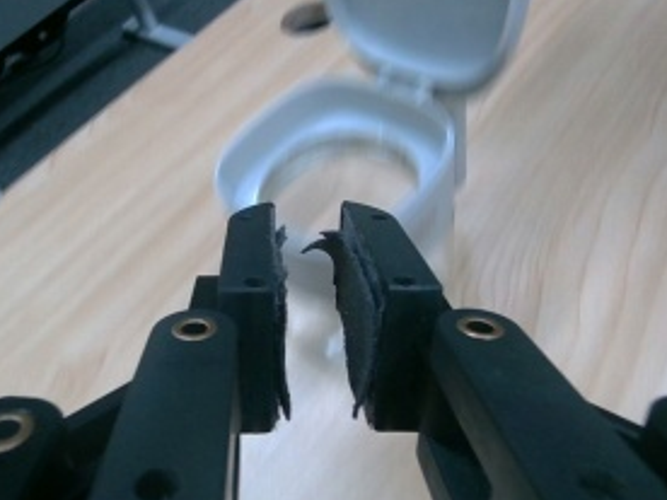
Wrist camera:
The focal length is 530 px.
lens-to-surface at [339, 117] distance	0.189 meters
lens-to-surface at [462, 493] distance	0.068 meters
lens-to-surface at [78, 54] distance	1.778 meters
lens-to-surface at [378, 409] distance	0.084 meters
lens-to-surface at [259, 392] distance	0.080 meters
